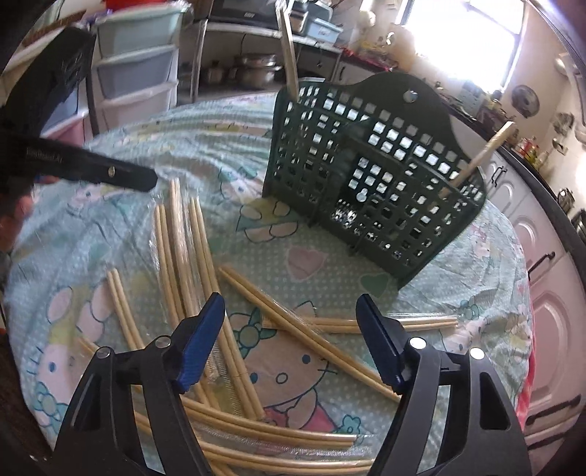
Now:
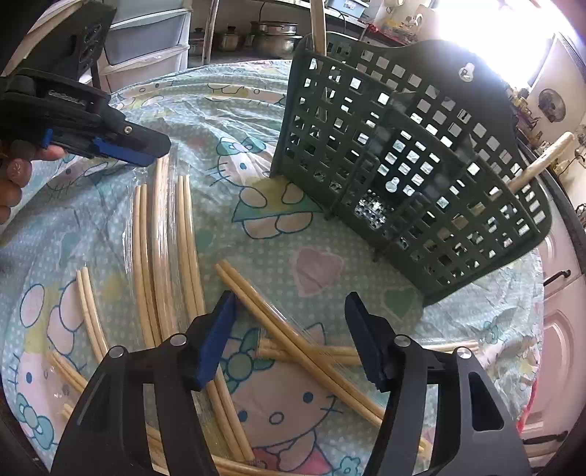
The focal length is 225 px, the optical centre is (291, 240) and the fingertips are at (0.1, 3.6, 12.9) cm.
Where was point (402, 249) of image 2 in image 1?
[371, 242]
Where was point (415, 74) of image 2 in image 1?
[371, 102]
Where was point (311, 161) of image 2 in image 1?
[293, 181]
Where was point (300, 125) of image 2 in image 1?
[283, 154]
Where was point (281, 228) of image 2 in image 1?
[274, 234]
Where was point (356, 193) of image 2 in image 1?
[329, 202]
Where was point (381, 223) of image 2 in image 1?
[351, 223]
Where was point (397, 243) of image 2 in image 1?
[366, 238]
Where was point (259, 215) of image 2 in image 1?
[257, 225]
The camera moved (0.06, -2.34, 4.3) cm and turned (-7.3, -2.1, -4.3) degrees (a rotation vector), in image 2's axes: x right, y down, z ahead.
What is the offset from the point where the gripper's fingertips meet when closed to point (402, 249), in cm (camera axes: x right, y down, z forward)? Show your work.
Match in image 1: (371, 242)
Lens distortion: small
With the camera's turn undone = (371, 242) rotated by (7.3, 2.1, 4.3) degrees = (382, 220)
Disparity in y = 220 - 249 = -29 px
Pixels from centre = 220 - 240 = -20 px
Depth = (focal length * move down - pixels from centre * move ahead) / disparity = (225 * (-2.34) - (-20) * 4.3) / (-29) = (-526.5 - (-86)) / (-29) = -440.5 / (-29) = 15.2 cm
Right of the camera ~ 8.2 cm
Down from the camera ~ 0.7 cm
Offset = (right, down, depth) - fingertips = (8.2, 0.7, 15.2) - (0.1, 3.6, 12.9) = (8.1, -2.9, 2.3) cm
Is that point where the fingertips would close? no
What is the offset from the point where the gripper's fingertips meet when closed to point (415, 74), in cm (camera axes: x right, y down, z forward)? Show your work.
Match in image 1: (371, 102)
Lens distortion: too large to triangulate
Depth ~ 11.4 cm
Right of the camera ~ 9.4 cm
Down from the camera ~ -12.5 cm
Offset = (right, down, depth) - fingertips = (9.4, -12.5, 11.4) - (0.1, 3.6, 12.9) = (9.3, -16.1, -1.5) cm
Is that point where the fingertips would close? no
